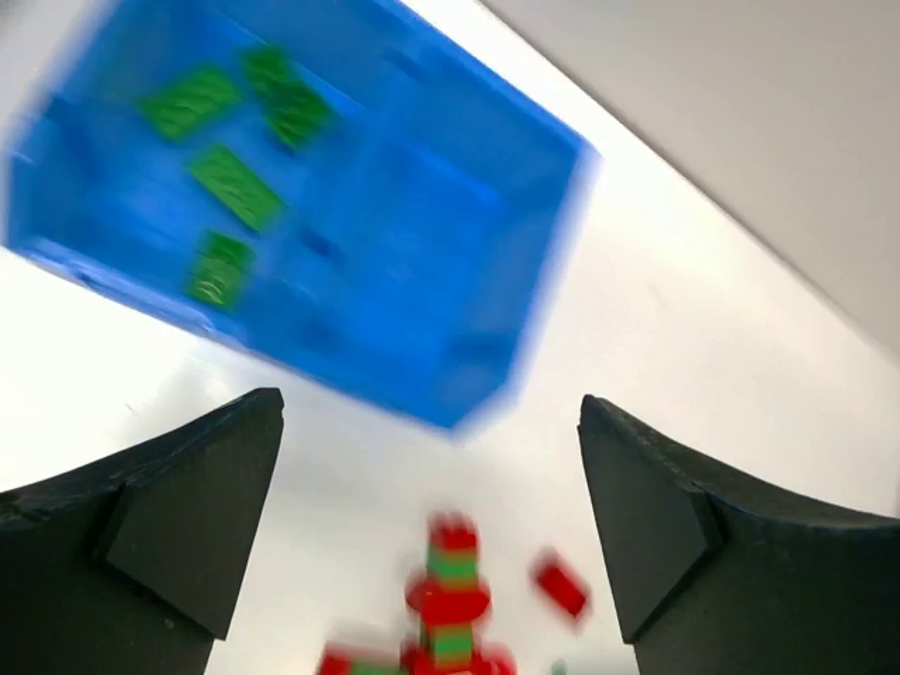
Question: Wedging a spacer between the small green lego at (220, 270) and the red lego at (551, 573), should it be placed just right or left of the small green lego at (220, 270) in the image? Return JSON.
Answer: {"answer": "right"}

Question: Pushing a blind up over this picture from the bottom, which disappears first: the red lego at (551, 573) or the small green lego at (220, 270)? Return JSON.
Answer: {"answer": "the red lego"}

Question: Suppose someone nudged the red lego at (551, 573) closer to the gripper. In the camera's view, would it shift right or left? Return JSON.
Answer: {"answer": "left"}

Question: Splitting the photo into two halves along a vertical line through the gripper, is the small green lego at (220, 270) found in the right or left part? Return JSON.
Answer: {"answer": "left"}

